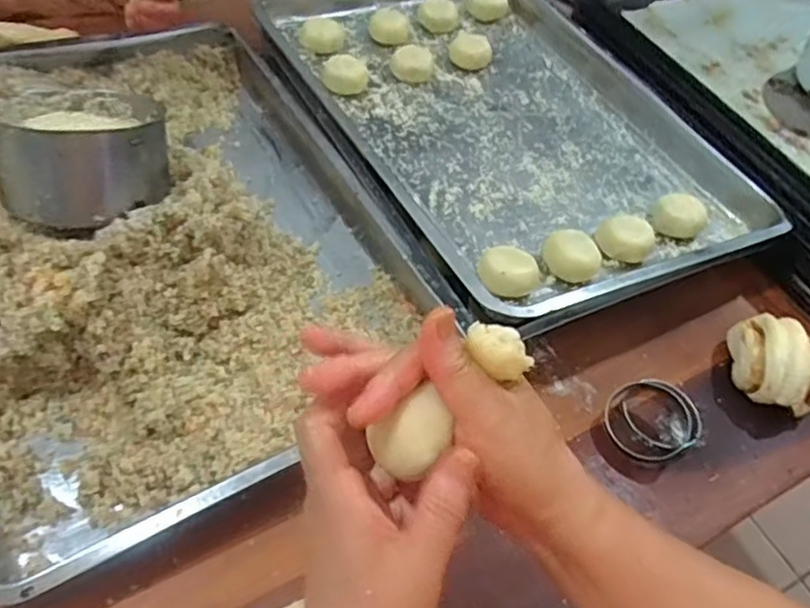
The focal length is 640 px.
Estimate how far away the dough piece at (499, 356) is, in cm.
30.3
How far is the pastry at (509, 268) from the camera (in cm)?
58.0
